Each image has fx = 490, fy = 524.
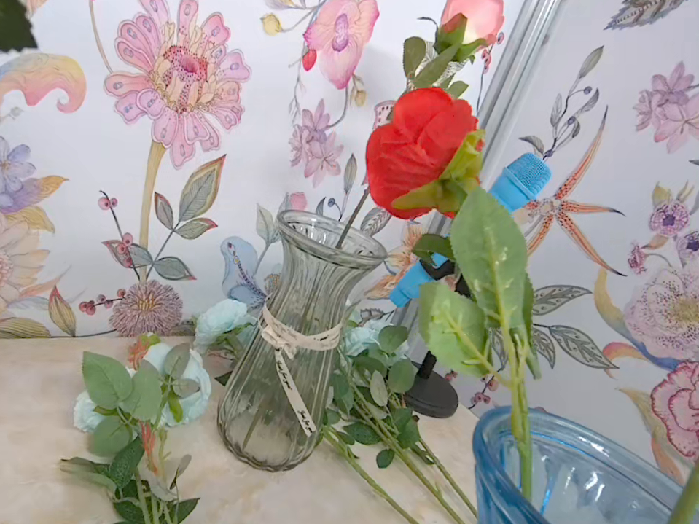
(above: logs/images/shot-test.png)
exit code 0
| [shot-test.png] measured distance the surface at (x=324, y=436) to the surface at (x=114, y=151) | 35 centimetres |
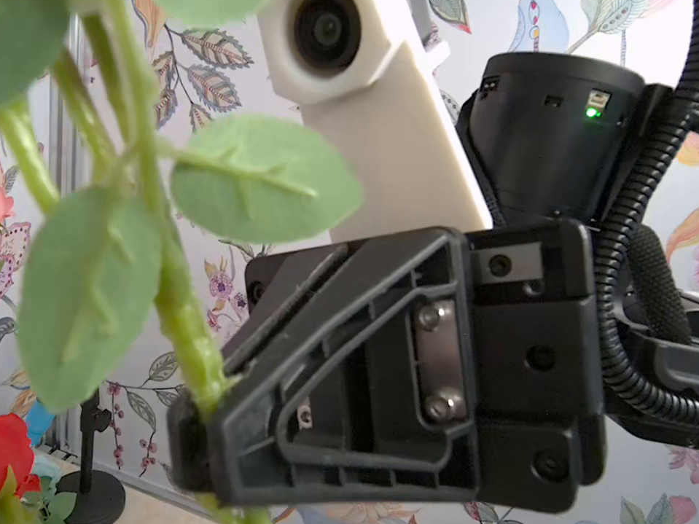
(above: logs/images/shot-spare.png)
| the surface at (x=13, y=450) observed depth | 25 centimetres |
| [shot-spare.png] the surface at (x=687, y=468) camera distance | 65 centimetres |
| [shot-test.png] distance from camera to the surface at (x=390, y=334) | 64 centimetres |
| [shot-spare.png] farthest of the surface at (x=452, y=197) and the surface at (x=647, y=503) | the surface at (x=647, y=503) |
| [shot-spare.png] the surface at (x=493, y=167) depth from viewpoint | 20 centimetres |
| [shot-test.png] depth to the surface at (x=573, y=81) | 75 centimetres |
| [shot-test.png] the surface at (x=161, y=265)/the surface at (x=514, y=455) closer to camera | the surface at (x=514, y=455) |
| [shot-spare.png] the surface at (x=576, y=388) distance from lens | 13 centimetres |
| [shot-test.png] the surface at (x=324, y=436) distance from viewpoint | 52 centimetres |
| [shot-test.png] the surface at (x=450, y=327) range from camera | 22 centimetres |
